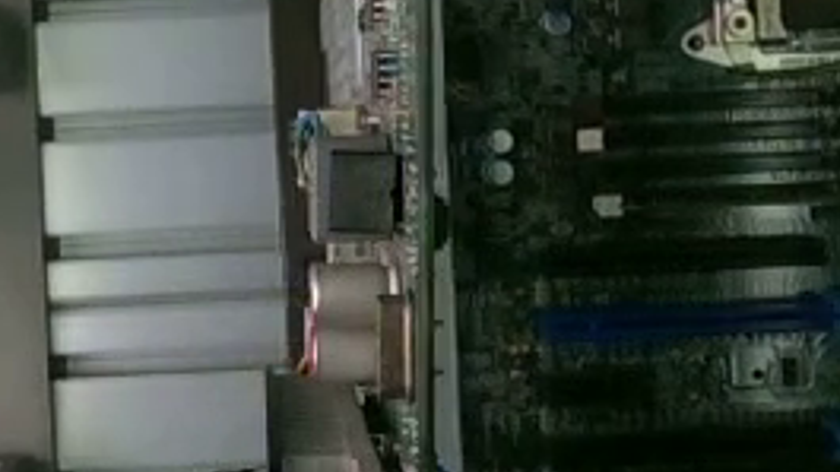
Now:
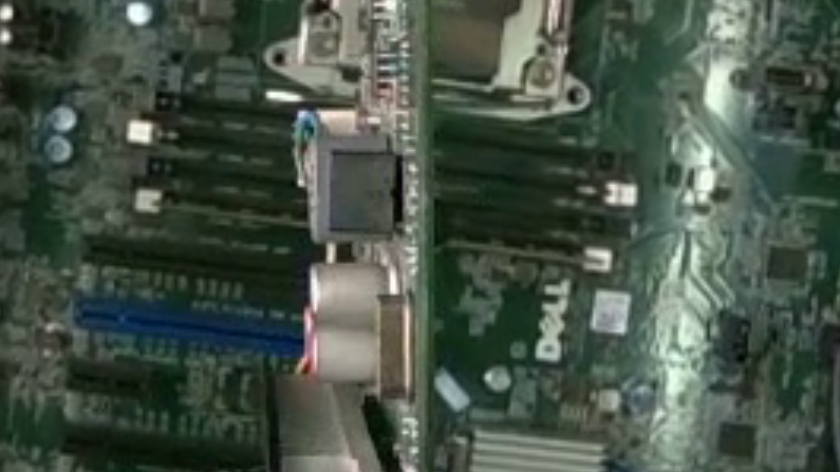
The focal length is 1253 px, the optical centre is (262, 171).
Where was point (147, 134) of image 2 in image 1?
[598, 141]
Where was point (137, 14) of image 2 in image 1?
[556, 25]
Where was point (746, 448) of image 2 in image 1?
out of view
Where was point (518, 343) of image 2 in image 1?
out of view
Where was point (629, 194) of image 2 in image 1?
out of view
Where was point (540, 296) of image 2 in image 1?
out of view
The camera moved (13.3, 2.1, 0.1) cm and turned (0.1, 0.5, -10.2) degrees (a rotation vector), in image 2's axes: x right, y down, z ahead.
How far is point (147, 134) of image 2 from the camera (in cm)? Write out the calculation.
In image 1: (598, 141)
Lens distortion: small
With the camera's turn undone = (598, 141) rotated by (-0.1, -0.5, 10.2) degrees = (586, 202)
Parallax in x = 586 - 147 = 439 px
Pixels from centre = 586 - 262 = 324 px
Depth = (focal length · move right - pixels from centre · move ahead) / parallax = (1253 · 13.3 - 324 · 0.1) / 439 = (16664.9 - 32.4) / 439 = 16632.5 / 439 = 37.9 cm
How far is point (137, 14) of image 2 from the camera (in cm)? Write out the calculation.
In image 1: (556, 25)
Lens distortion: small
With the camera's turn undone = (556, 25) rotated by (-0.1, -0.5, 10.2) degrees = (565, 81)
Parallax in x = 565 - 137 = 428 px
Pixels from centre = 565 - 262 = 303 px
Depth = (focal length · move right - pixels from centre · move ahead) / parallax = (1253 · 13.3 - 303 · 0.1) / 428 = (16664.9 - 30.3) / 428 = 16634.6 / 428 = 38.9 cm
